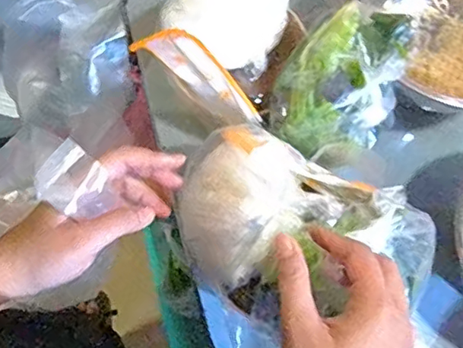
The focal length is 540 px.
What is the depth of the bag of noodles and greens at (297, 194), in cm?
41.9
